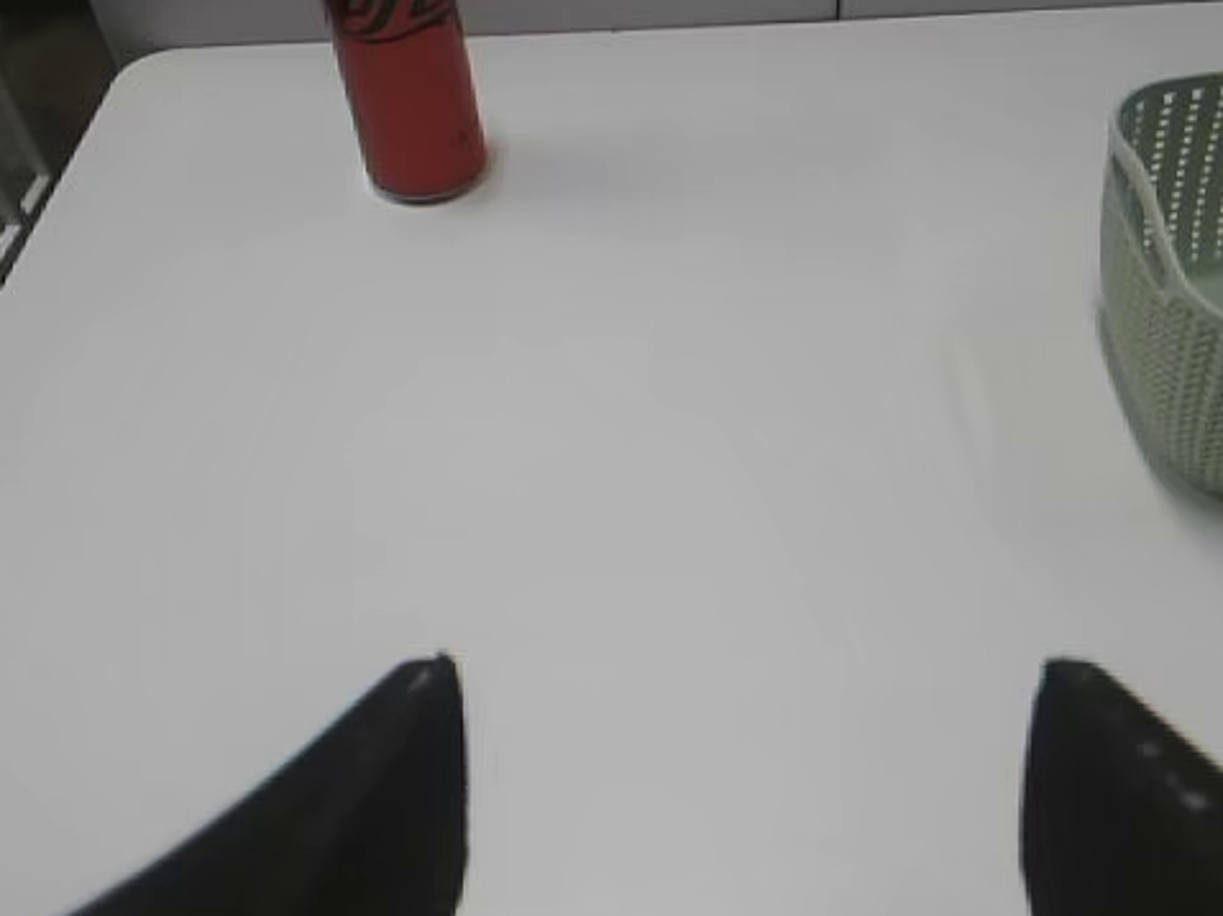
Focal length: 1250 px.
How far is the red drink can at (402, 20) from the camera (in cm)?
50.6
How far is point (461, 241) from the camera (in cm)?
56.0
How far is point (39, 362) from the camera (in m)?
0.500
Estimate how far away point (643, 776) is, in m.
0.381
